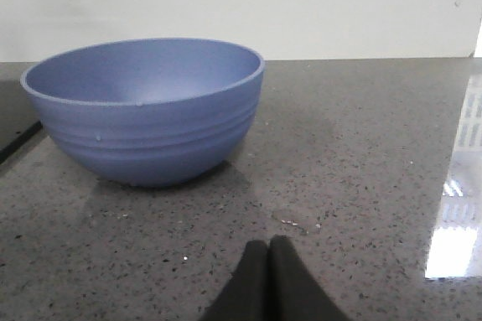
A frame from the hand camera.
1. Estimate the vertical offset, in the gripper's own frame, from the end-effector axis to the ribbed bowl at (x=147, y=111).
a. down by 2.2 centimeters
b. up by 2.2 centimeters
b
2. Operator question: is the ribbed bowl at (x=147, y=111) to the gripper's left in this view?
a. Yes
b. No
a
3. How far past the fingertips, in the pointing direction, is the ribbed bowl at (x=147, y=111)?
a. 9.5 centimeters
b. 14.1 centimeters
a
